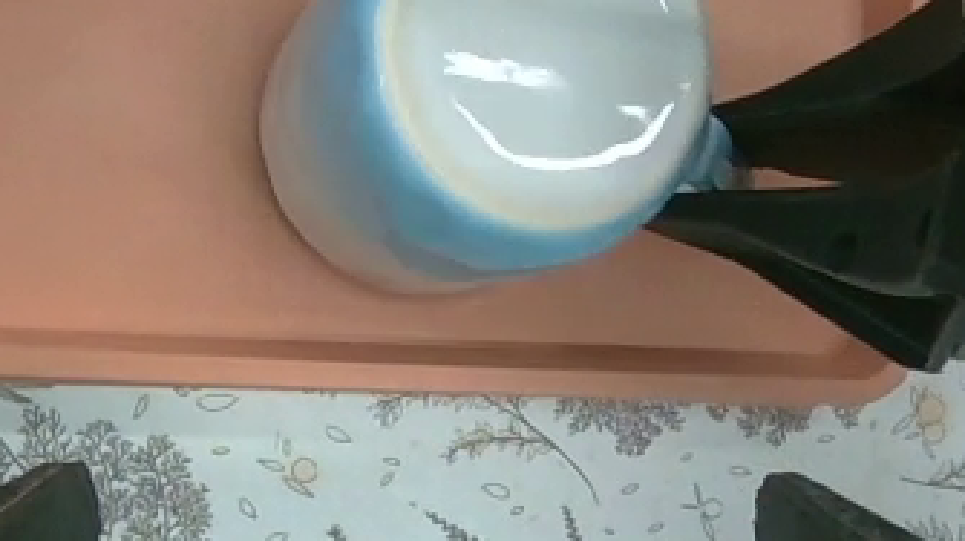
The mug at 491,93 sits 10.3 centimetres from the gripper's fingertips.
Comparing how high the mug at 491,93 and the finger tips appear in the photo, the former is higher.
